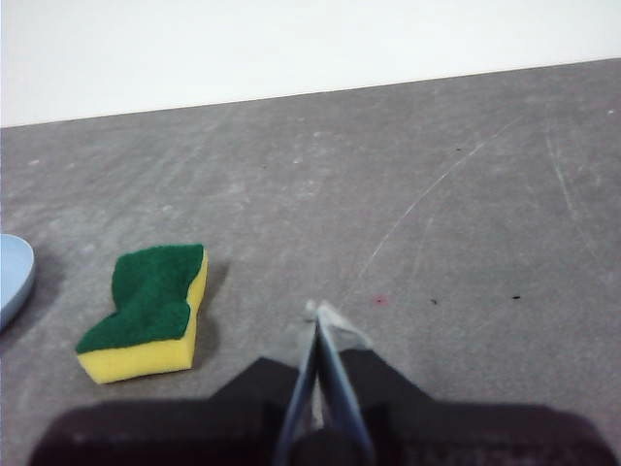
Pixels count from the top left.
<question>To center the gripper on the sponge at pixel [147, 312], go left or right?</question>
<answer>The sponge at pixel [147, 312]? left.</answer>
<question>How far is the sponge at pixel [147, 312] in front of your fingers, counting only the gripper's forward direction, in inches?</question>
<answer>I'd say 5.0 in.</answer>
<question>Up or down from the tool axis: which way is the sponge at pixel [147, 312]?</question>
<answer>Move down.</answer>
